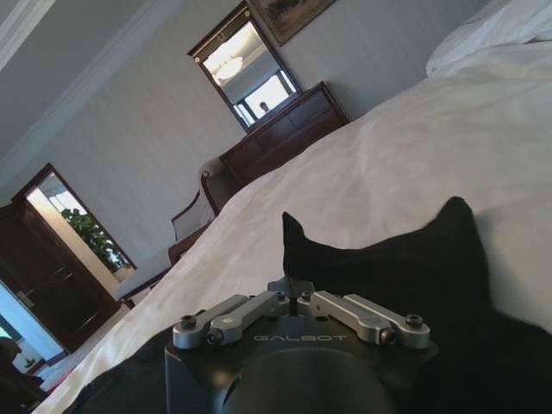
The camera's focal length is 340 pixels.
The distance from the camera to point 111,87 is 3.7 m.
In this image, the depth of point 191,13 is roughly 3.2 m.
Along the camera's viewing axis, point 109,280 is 5.0 m out.
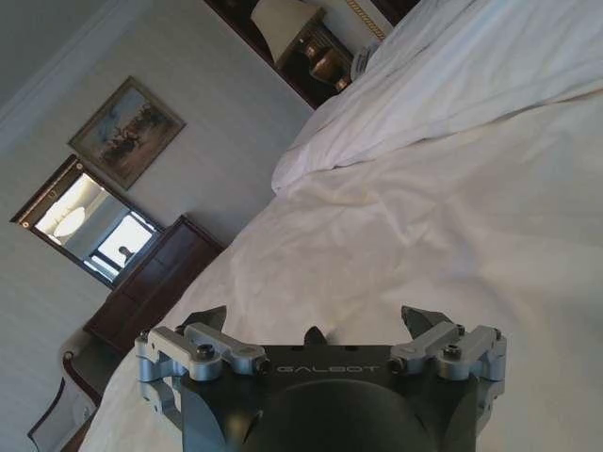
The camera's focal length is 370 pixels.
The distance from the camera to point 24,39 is 2.6 m.
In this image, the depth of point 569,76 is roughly 0.3 m.
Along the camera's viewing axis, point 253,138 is 3.5 m out.
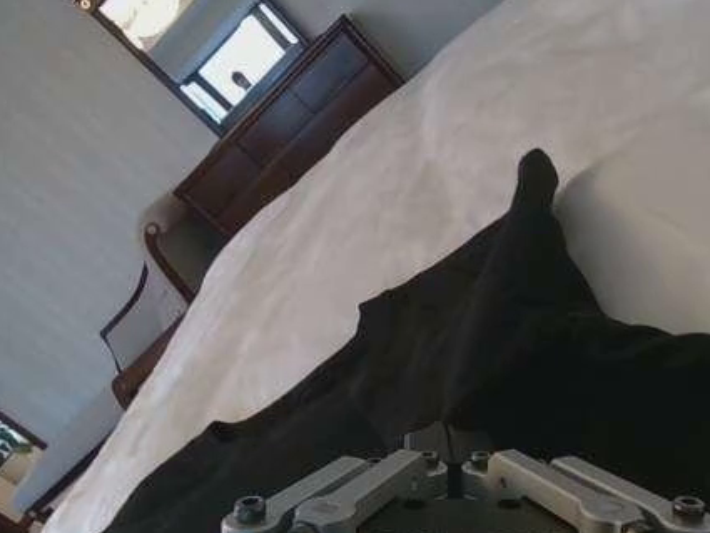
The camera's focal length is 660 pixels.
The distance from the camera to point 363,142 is 1.1 m.
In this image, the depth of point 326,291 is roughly 0.6 m.
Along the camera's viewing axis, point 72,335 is 4.1 m out.
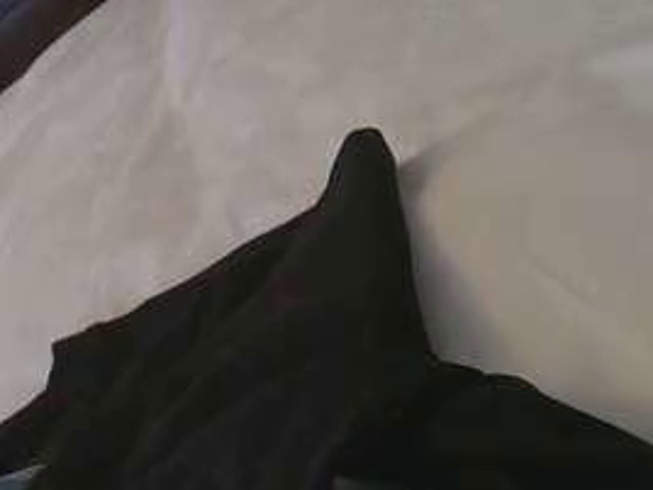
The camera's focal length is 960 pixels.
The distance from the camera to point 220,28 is 0.7 m.
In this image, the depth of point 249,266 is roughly 0.4 m.
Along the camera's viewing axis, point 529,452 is 0.2 m out.
